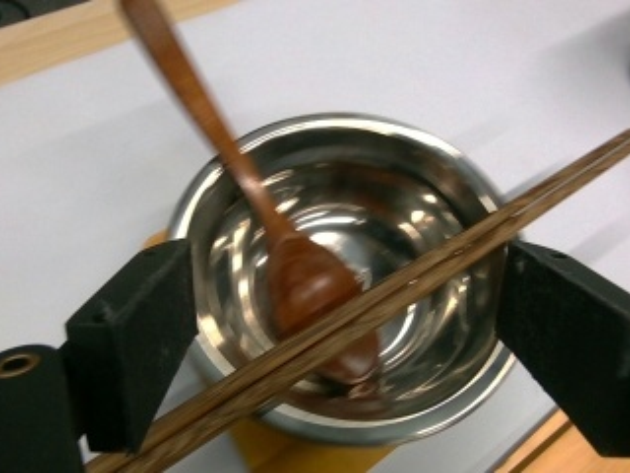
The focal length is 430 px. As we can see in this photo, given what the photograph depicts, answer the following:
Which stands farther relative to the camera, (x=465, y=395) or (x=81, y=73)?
(x=81, y=73)

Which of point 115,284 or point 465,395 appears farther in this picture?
point 465,395

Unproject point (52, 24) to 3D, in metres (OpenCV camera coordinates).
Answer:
(-0.192, -0.155, 0.307)

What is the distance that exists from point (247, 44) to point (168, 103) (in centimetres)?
7.2

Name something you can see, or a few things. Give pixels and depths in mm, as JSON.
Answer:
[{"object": "wooden spoon", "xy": [280, 245], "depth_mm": 175}]

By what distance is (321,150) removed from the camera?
19.7cm

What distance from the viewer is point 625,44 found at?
0.312 metres

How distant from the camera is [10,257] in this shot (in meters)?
0.205

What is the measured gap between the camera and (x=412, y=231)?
0.662ft

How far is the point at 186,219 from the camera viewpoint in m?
0.163

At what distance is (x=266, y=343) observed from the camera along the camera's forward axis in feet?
0.576

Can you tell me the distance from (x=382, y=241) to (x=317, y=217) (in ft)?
0.111

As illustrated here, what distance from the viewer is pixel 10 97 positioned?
256 millimetres

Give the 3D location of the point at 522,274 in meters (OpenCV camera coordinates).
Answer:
(0.044, 0.008, 0.092)

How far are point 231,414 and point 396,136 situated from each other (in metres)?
0.133

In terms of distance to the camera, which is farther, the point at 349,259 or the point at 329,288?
the point at 349,259

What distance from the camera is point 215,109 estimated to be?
17.4cm

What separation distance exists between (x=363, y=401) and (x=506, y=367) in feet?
0.166
